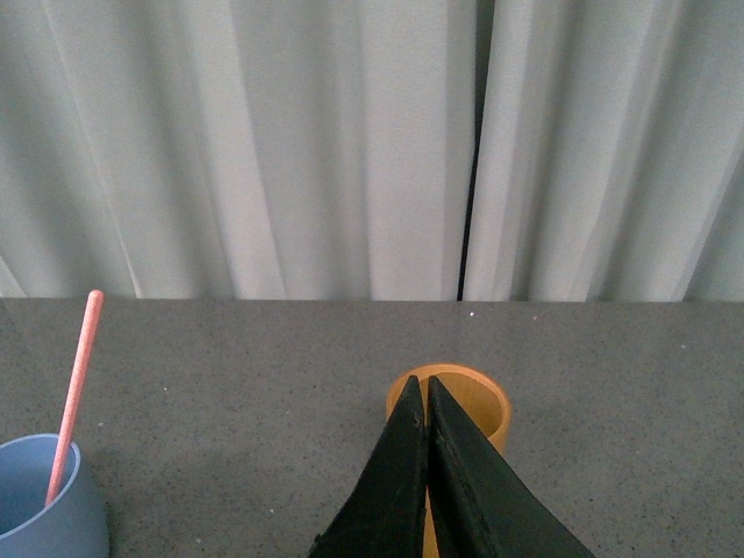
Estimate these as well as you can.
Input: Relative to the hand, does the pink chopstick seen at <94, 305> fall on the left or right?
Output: Left
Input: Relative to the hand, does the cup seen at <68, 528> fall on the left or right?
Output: Left
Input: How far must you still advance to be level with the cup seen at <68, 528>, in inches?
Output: 3.7 inches
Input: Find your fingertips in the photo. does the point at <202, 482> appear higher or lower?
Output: Lower
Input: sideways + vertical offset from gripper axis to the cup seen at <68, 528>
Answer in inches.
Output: Left by 7.8 inches, down by 8.0 inches
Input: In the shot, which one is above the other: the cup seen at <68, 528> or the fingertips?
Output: The fingertips
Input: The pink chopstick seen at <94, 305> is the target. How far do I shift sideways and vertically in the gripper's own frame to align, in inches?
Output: Left by 6.5 inches, down by 2.8 inches
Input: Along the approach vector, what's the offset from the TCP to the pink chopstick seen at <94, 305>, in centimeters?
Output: 14.4 centimeters
